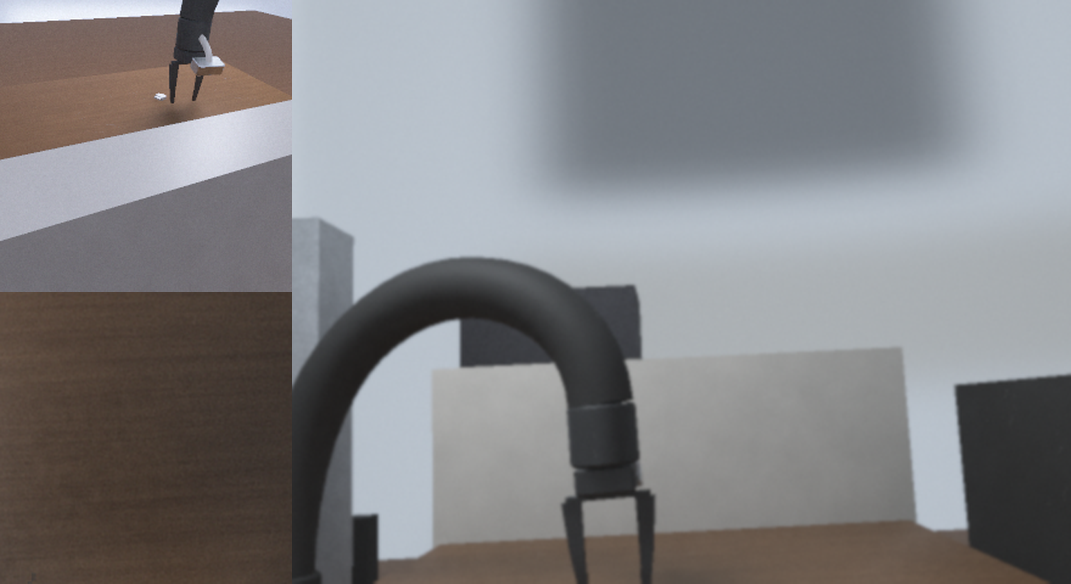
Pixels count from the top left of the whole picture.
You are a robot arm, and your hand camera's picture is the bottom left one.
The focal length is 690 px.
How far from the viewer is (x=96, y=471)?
0.379 ft

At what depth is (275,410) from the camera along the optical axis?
0.120m

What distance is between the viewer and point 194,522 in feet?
0.397

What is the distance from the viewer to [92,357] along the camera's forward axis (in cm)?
11.1

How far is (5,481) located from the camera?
113mm

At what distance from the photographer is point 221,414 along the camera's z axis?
0.386ft

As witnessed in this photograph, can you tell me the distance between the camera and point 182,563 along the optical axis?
4.82 inches

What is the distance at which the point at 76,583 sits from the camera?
0.119m
